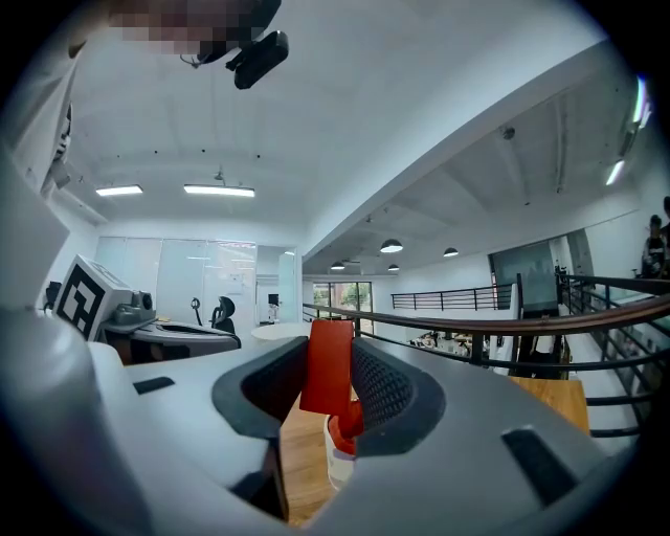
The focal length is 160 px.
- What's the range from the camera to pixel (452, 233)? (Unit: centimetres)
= 526.9
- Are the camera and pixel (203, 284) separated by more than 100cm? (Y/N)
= Y
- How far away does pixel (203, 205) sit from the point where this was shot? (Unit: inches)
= 116.0
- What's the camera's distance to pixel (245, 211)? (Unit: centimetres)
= 334.1
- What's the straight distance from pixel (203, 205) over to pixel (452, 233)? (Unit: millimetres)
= 8075
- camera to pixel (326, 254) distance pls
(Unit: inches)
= 261.1
